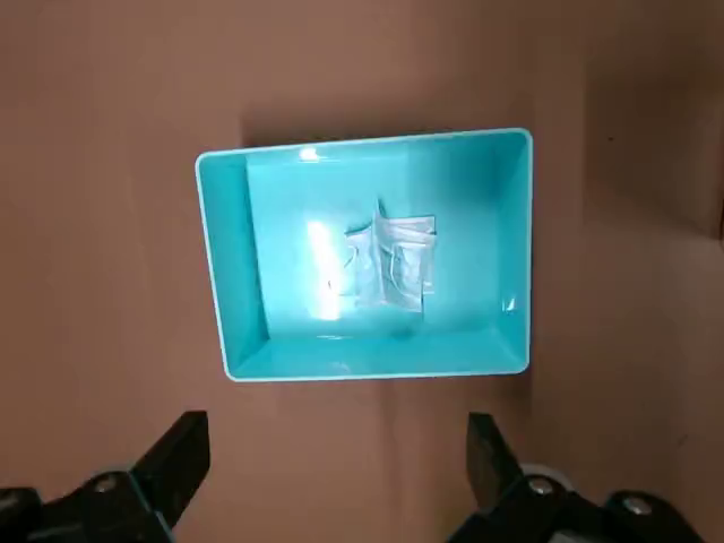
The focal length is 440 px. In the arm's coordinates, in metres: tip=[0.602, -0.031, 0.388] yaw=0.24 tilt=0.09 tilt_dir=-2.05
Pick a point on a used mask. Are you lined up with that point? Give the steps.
Used mask: at (393, 265)
Where the gripper would land: (381, 258)
Error right in the image: about 0.014 m
Error up in the image: about -0.009 m
Image right, in the arm's axes = (cos(yaw), sin(yaw)) = (cos(0.24), sin(0.24)) = (0.971, 0.238)
Image up, in the arm's axes = (-sin(yaw), cos(yaw)) = (-0.238, 0.971)
Move = error right * image right + error up * image up = 0.014 * (0.971, 0.238) + (-0.009) * (-0.238, 0.971) = (0.016, -0.005) m
Target = tip + move = (0.602, -0.031) + (0.016, -0.005) = (0.618, -0.036) m
Length of the move = sqrt(0.016^2 + (-0.005)^2) = 0.017 m
Lined up (within 0.02 m)? 0.017 < 0.02, so yes
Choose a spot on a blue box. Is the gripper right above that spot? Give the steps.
Blue box: at (231, 265)
Where the gripper would land: (381, 258)
Error right in the image: about -0.164 m
Error up in the image: about 0.000 m
Image right, in the arm's axes = (cos(yaw), sin(yaw)) = (cos(0.24), sin(0.24)) = (0.971, 0.238)
Image up, in the arm's axes = (-sin(yaw), cos(yaw)) = (-0.238, 0.971)
Move = error right * image right + error up * image up = -0.164 * (0.971, 0.238) + 0.000 * (-0.238, 0.971) = (-0.159, -0.039) m
Target = tip + move = (0.602, -0.031) + (-0.159, -0.039) = (0.443, -0.070) m
Length of the move = sqrt((-0.159)^2 + (-0.039)^2) = 0.164 m
Lined up (within 0.02 m)? 0.164 >= 0.02, so no
